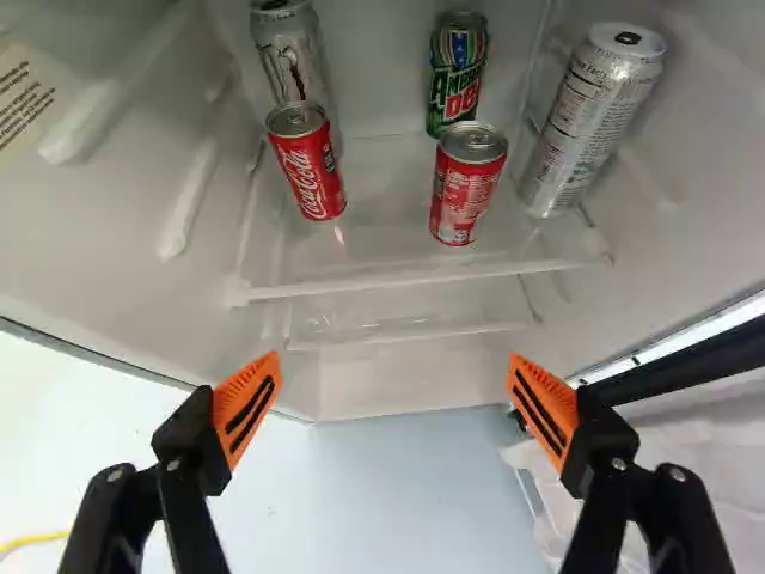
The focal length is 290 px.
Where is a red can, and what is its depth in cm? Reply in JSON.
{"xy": [299, 126], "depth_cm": 25.2}
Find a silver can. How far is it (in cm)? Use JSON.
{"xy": [614, 68], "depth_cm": 19.4}
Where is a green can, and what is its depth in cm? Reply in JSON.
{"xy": [460, 35], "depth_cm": 29.2}
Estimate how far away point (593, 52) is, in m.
0.199
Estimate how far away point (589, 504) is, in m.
0.091
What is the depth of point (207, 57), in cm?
28.4
